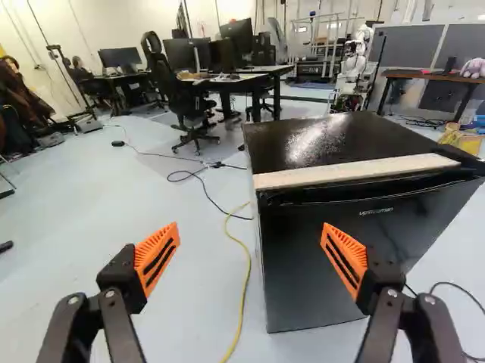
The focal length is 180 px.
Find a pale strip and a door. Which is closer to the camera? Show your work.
Pale strip: pixel (355, 170), depth ≈ 36.8 cm
Door: pixel (318, 258), depth ≈ 45.2 cm
Compare the depths: 36.8 < 45.2
Closer: pale strip
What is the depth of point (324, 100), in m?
4.08
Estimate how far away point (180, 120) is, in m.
2.90
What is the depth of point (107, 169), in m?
2.19
